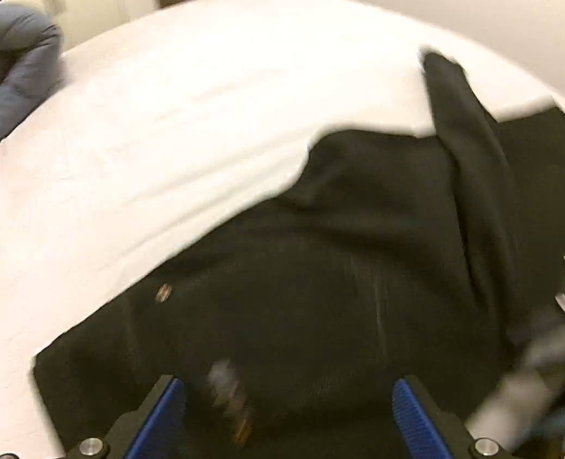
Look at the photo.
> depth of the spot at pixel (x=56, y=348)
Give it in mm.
About 218 millimeters.
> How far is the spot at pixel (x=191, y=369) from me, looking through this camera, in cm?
About 21.2 centimeters.
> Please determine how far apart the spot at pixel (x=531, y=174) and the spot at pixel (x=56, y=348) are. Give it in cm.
About 52.2 centimeters.
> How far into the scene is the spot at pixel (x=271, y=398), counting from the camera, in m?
About 0.196 meters.
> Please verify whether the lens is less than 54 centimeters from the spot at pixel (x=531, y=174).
Yep.
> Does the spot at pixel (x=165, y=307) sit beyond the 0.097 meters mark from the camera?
Yep.
